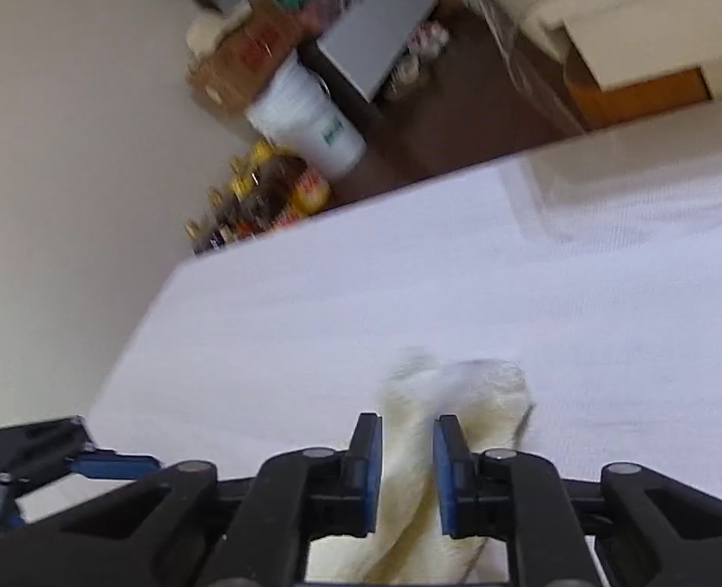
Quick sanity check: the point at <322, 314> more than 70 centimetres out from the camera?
no
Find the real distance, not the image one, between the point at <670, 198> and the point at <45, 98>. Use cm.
About 202.4 centimetres.
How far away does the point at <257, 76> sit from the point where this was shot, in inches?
Roughly 76.1 inches.
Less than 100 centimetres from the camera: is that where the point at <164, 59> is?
no
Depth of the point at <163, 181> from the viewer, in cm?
The camera is 196.2 centimetres from the point at <163, 181>.
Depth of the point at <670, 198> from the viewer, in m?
Around 0.205 metres.
